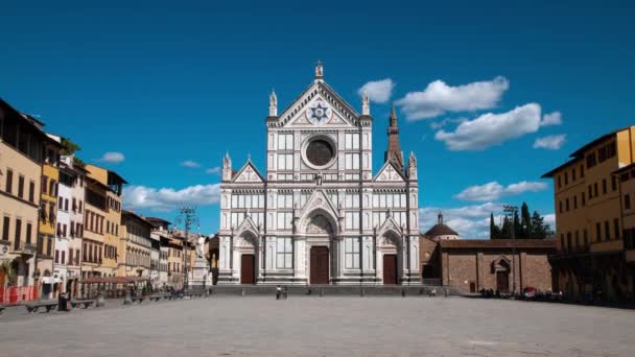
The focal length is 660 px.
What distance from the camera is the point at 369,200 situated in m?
70.6

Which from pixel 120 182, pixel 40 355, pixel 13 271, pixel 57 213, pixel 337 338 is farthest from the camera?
pixel 120 182

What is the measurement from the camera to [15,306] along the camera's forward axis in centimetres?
3831

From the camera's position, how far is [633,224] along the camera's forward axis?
43719mm

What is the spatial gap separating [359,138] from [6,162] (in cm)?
4077

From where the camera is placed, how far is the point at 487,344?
17.0 m

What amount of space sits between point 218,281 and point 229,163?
12690mm

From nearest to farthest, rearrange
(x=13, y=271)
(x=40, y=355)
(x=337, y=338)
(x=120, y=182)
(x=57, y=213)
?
(x=40, y=355), (x=337, y=338), (x=13, y=271), (x=57, y=213), (x=120, y=182)

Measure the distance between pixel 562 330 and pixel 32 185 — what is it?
113 ft

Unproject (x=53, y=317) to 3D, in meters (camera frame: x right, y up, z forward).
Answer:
(-11.43, -6.04, 28.64)

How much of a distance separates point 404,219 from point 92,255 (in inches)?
1242

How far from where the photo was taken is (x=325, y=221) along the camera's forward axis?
7162cm

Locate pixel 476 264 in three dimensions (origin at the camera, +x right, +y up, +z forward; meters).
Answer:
(17.39, -9.41, 72.19)

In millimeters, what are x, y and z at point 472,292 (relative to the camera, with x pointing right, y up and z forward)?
(16878, -12445, 71938)

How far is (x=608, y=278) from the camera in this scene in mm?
48844

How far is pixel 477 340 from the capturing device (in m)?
18.1

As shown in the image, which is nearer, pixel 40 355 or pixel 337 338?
pixel 40 355

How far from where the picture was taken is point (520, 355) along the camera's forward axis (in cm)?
1481

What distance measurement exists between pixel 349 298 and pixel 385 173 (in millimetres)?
18613

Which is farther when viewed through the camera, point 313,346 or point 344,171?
point 344,171

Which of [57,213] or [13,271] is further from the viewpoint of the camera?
[57,213]

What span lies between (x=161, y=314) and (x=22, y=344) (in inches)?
580

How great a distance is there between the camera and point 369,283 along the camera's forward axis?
2717 inches
